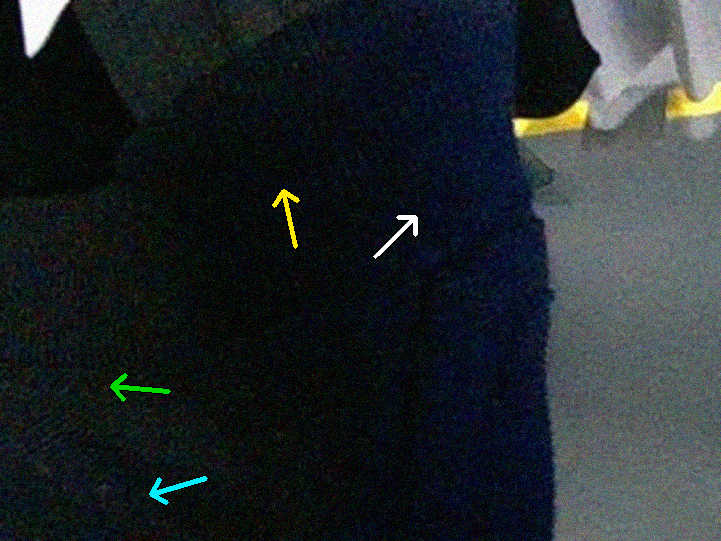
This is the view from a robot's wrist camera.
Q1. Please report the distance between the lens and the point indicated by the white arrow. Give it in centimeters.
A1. 6.9 centimetres

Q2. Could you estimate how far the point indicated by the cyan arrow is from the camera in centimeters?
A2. 10.8 centimetres

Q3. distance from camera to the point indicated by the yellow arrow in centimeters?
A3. 7.1 centimetres

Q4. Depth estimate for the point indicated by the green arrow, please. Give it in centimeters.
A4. 11.0 centimetres

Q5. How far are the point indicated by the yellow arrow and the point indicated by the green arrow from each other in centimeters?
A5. 4.8 centimetres

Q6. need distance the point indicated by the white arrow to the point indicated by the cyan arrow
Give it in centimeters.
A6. 5.4 centimetres

